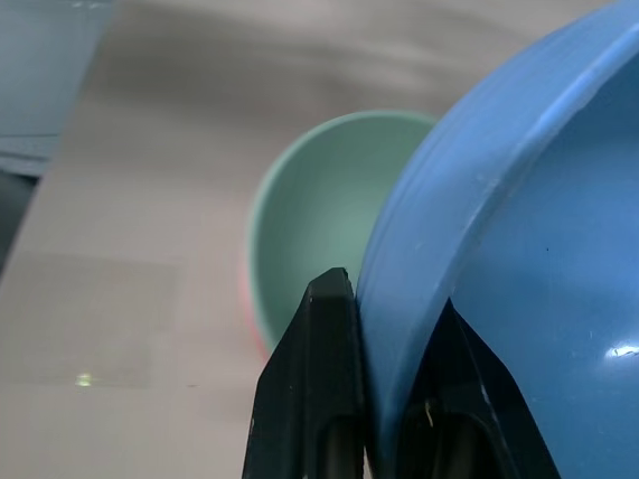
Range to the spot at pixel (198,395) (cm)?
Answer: 19.9 centimetres.
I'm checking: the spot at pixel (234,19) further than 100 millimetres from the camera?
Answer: Yes.
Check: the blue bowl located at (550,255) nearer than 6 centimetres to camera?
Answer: No.
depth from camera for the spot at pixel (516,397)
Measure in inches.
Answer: 2.5 inches.
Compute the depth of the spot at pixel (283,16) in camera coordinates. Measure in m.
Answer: 0.313 metres.
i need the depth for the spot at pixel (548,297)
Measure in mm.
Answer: 130 millimetres.
